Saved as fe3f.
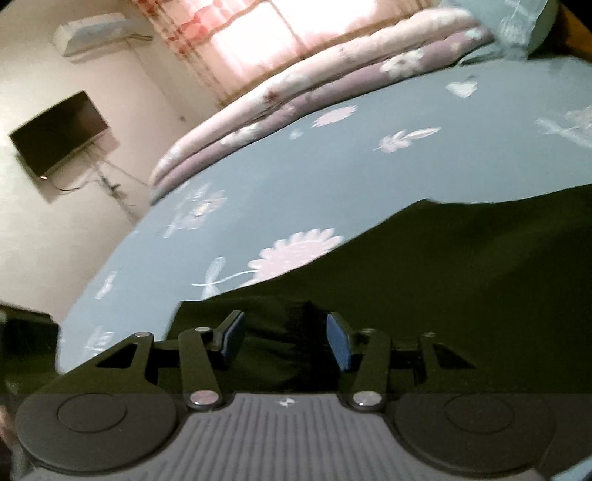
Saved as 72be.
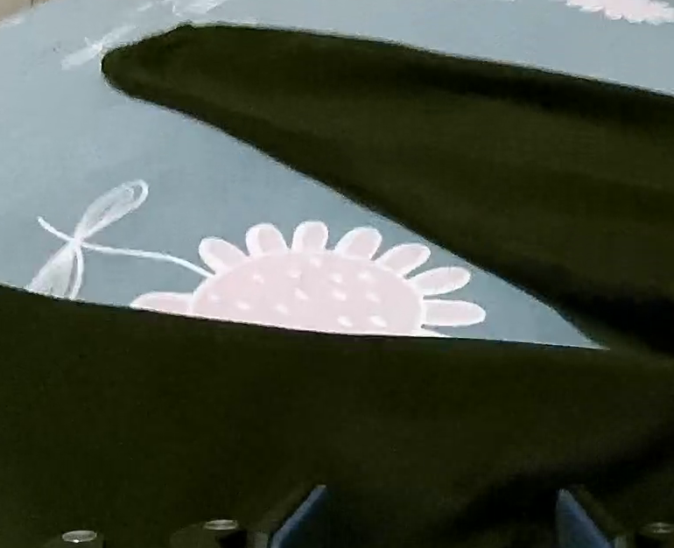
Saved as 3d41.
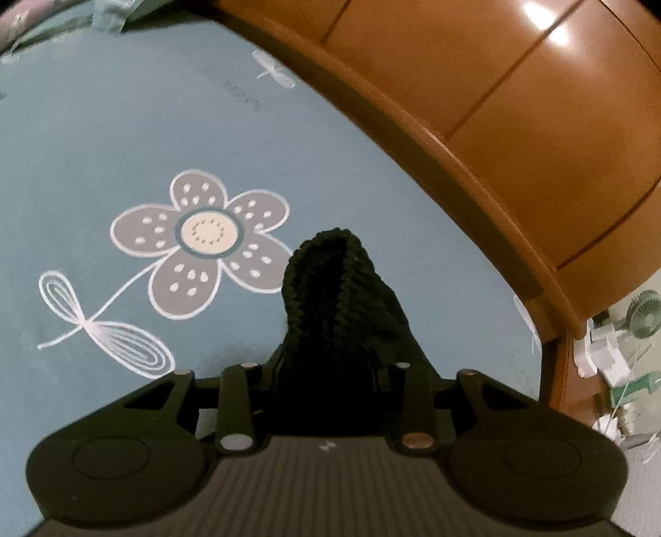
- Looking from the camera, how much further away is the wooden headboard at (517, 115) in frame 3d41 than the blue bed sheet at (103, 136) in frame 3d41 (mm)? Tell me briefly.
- Roughly 75 millimeters.
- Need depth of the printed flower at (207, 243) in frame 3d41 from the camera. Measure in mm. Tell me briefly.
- The printed flower at (207, 243) in frame 3d41 sits about 246 millimeters away.
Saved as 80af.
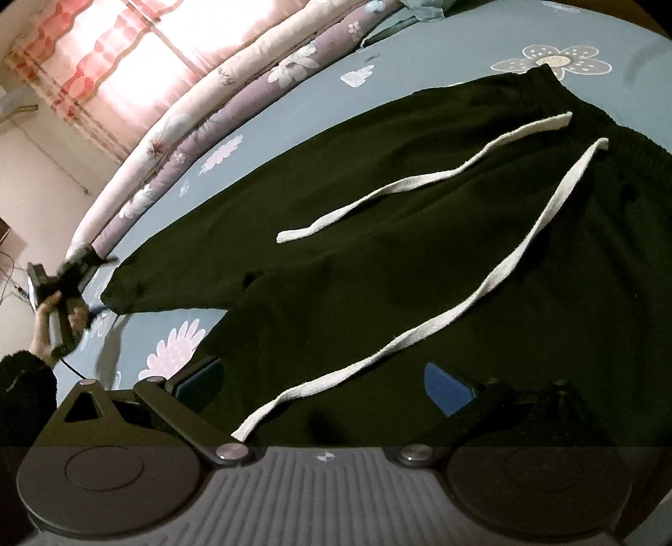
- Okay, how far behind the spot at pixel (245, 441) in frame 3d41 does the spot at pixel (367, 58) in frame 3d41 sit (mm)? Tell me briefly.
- The spot at pixel (367, 58) in frame 3d41 is 308 millimeters farther back.
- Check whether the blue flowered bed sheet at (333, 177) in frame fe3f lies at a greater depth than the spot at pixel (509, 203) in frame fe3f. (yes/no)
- Yes.
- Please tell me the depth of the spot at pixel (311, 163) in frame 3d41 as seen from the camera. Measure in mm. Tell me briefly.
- Depth: 348 millimeters.
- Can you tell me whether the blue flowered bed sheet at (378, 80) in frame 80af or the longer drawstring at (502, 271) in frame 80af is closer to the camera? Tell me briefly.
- The longer drawstring, by the look of it.
